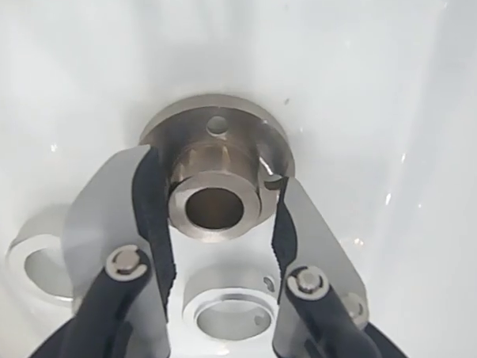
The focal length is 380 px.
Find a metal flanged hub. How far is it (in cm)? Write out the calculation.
Pixel: (224, 154)
Opposite edges: (198, 97), (247, 230)
Size in pixels = √((247 - 198)² + (230 - 97)²) = 142 px
Actual size ≈ 4.6 cm
Distance = focal length × actual size / size in pixels = 380 × 4.6 / 142 = 12.3 cm
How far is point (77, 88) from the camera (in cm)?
12.1
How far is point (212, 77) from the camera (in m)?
0.119
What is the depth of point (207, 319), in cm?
19.4
